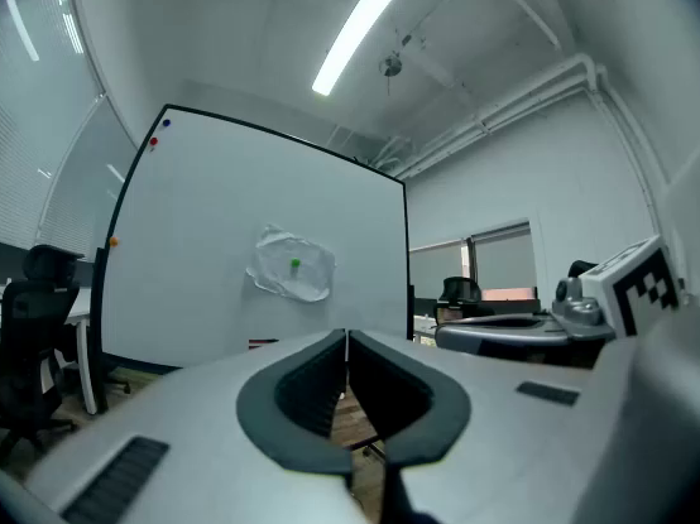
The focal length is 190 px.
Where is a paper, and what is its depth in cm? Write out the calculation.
Location: (289, 268)
Edges: (255, 252), (331, 280)
Apparent size = √((331 − 255)² + (280 − 252)²) = 81 px
Real size ≈ 28.5 cm
Distance = focal length × real size / apparent size = 190 × 28.5 / 81 = 66.9 cm
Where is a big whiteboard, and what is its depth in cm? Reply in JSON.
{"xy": [197, 202], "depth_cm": 51.7}
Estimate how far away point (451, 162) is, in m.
2.513
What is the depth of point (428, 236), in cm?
277.6
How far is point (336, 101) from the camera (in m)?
2.294
